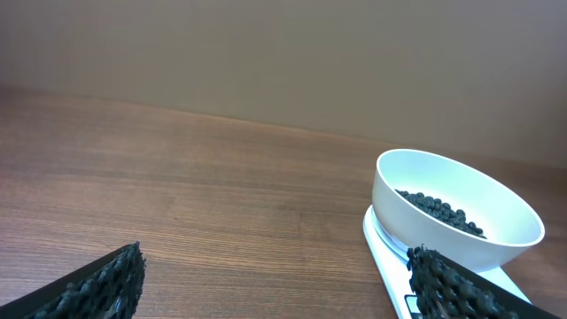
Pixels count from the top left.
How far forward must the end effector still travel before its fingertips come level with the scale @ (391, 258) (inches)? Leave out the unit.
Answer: 6.4
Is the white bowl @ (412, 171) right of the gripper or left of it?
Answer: right
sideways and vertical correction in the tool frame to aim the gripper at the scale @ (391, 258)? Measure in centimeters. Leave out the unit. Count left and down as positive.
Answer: [-11.7, 16.1]
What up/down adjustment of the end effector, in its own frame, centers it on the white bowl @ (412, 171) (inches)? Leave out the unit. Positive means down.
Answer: 4.3
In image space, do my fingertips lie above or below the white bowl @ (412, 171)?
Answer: Below
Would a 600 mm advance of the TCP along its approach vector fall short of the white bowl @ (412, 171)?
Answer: No
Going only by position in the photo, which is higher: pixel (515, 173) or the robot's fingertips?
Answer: Pixel (515, 173)
